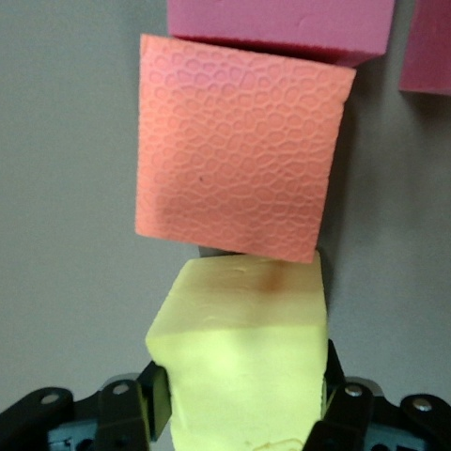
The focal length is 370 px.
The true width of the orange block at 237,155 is 5.7 cm.
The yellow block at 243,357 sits 12.5 cm from the camera.
